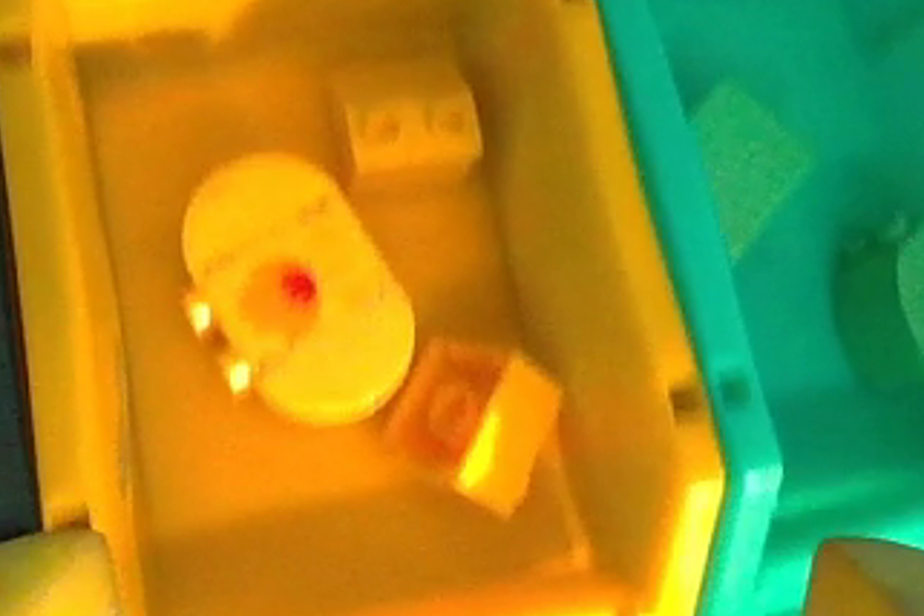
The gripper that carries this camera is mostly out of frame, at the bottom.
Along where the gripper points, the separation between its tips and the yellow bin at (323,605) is 0.121 m.
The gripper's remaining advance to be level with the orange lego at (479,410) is 0.135 m.
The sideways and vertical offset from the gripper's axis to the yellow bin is 0.031 m left and 0.134 m down.
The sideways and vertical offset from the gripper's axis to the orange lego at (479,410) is 0.004 m right and 0.087 m down.
